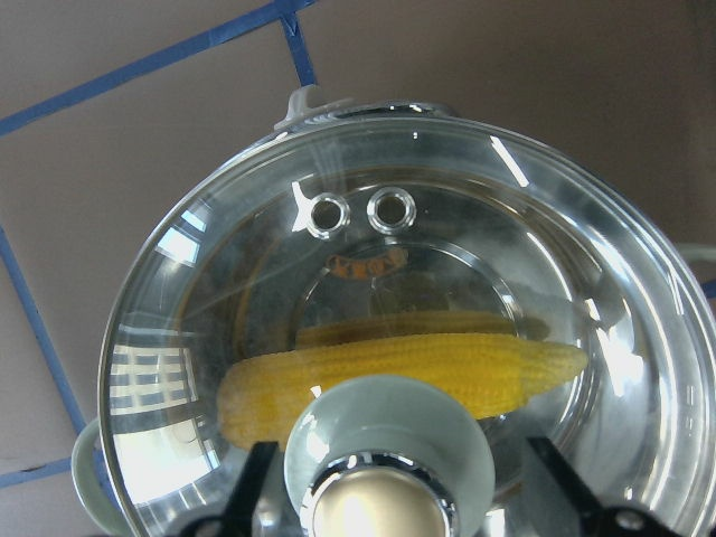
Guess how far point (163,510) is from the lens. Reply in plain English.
22.1 centimetres or so.
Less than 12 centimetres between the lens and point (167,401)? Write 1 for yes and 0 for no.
0
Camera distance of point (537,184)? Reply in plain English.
18.8 centimetres from the camera.
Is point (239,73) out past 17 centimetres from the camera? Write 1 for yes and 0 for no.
1
